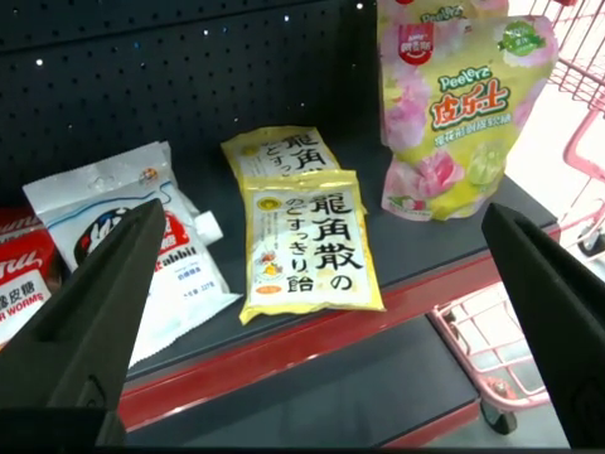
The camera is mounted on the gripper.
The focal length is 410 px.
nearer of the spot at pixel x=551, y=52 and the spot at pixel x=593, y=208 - The spot at pixel x=551, y=52
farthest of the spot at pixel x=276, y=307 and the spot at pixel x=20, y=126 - The spot at pixel x=20, y=126
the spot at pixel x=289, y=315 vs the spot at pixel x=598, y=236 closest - The spot at pixel x=289, y=315
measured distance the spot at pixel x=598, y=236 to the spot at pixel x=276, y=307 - 1027 millimeters
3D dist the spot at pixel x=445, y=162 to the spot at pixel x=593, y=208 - 791 millimeters
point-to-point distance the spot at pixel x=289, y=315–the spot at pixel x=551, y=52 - 348 millimeters
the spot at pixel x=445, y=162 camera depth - 428 millimeters
